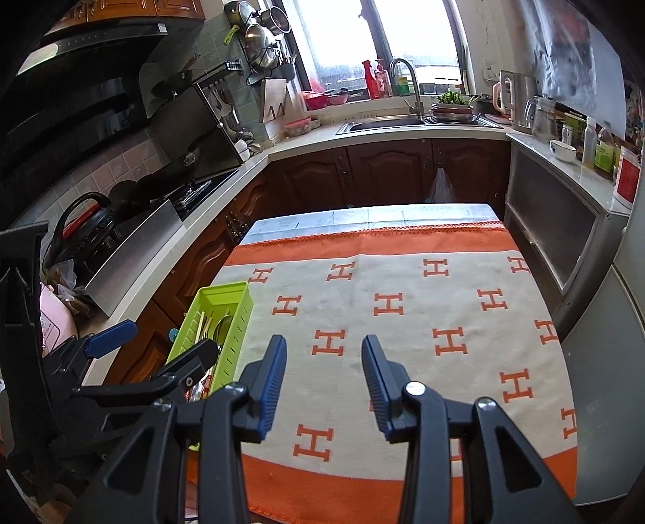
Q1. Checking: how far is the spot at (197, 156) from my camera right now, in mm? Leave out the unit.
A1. 744

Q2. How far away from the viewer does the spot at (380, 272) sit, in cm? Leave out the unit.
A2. 43.1

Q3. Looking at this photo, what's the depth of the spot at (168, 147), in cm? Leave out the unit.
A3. 94.8

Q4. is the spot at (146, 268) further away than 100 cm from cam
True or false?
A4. false

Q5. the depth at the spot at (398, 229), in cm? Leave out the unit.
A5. 50.8

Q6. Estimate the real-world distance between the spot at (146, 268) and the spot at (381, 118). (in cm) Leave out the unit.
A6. 135.2

